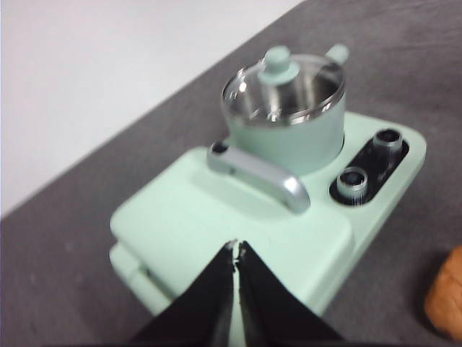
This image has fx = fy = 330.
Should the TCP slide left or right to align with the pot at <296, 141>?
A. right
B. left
A.
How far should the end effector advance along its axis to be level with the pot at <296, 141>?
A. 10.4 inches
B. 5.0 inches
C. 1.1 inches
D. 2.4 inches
A.
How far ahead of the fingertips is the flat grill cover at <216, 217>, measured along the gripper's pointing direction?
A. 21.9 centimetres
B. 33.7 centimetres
A.
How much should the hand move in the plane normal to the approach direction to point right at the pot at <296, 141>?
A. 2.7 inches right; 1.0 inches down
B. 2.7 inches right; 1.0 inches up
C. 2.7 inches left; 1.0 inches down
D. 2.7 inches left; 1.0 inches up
A.
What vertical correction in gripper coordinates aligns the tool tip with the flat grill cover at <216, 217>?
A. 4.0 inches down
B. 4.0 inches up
A.
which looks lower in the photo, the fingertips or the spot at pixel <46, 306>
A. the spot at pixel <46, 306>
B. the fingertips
A.
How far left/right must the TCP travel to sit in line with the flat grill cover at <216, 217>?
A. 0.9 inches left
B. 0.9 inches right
A.
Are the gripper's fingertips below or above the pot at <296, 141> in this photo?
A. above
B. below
B.
